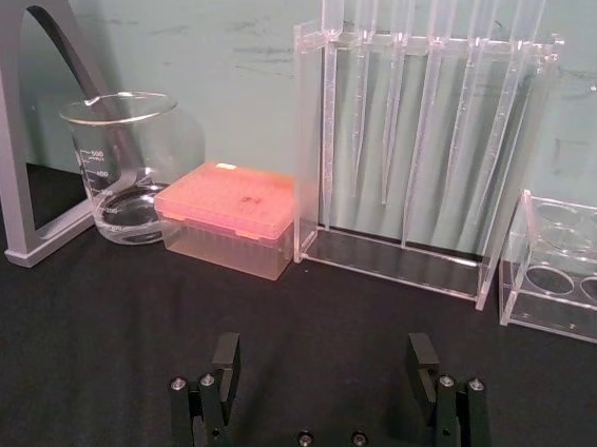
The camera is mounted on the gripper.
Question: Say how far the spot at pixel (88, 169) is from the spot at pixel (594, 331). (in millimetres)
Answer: 396 millimetres or so.

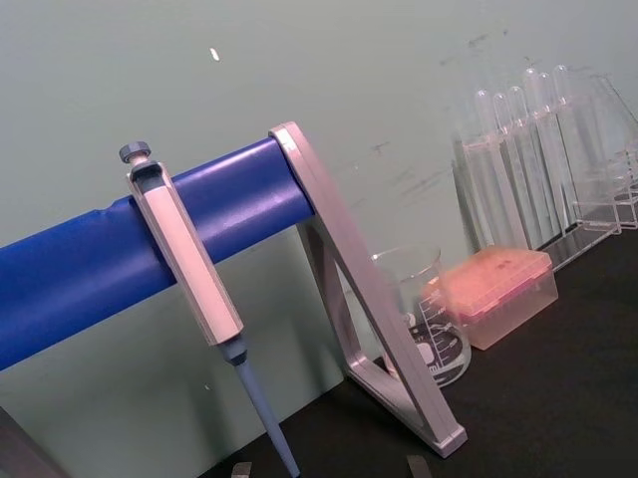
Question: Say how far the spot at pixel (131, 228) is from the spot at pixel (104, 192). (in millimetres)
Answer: 154 millimetres or so.

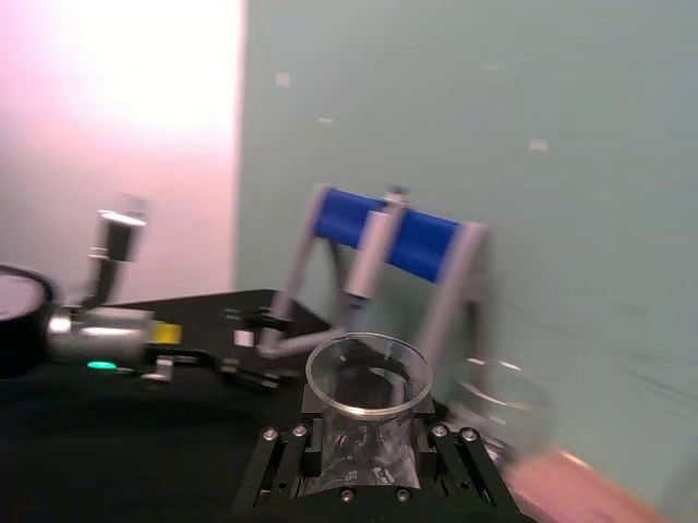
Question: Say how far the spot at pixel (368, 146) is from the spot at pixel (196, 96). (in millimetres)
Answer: 535 millimetres or so.

